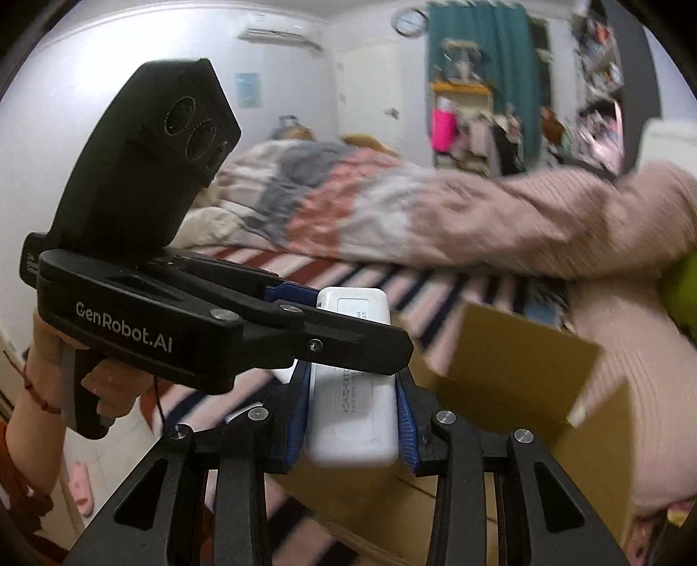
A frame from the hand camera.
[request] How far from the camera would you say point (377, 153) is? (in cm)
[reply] Roughly 76.2 cm
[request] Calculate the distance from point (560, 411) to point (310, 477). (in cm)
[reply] Roughly 19.3 cm
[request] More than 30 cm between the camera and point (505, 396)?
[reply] No
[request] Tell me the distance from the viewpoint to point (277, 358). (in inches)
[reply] Roughly 2.4 in
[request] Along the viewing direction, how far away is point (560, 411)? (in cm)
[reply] Roughly 14.9 cm
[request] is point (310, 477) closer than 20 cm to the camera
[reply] Yes
